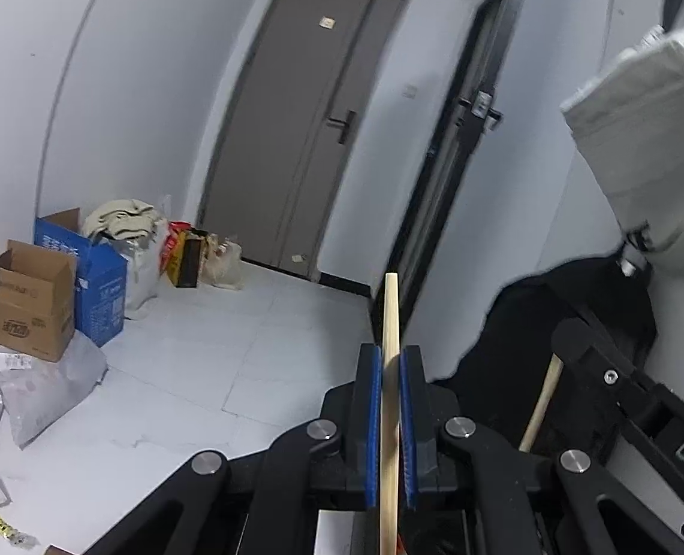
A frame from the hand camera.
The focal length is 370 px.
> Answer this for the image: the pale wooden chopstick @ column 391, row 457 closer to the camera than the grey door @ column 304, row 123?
yes
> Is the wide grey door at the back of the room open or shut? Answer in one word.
Shut
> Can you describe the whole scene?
The view is tilted and looks across a pale tiled floor towards a grey door in a white wall. Boxes and bags sit along the left side, and something black is draped on the right. In the foreground, a black gripper with blue pads grasps a thin piece of wood.
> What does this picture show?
A black robot gripper holds a pale wooden stick upright in a room with white walls and a pale tiled floor.
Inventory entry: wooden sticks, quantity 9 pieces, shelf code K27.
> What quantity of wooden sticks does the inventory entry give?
The entry gives a quantity of 9 pieces.
